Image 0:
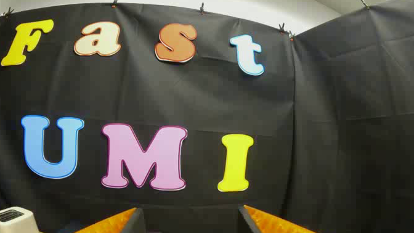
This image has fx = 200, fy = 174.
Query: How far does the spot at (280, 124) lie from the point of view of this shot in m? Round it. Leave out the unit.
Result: 1.04
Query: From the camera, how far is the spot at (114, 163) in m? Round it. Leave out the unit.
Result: 0.76
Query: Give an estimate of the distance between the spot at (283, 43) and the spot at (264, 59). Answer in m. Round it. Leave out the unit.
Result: 0.27
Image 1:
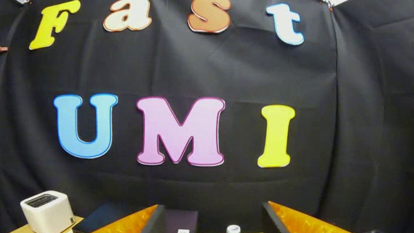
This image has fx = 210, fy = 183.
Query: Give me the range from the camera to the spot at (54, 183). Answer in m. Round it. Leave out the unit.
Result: 0.78
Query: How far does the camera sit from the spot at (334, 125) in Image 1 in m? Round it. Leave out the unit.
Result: 0.94
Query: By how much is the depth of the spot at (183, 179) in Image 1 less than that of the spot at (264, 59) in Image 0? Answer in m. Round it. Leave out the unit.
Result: 0.27
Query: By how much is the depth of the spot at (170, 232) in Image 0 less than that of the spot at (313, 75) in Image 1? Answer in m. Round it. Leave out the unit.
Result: 0.20
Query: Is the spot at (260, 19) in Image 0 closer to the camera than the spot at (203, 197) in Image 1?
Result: No
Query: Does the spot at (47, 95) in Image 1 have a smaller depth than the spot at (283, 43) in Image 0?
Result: Yes
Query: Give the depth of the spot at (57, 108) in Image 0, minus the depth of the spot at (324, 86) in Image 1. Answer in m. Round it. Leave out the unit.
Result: -0.22
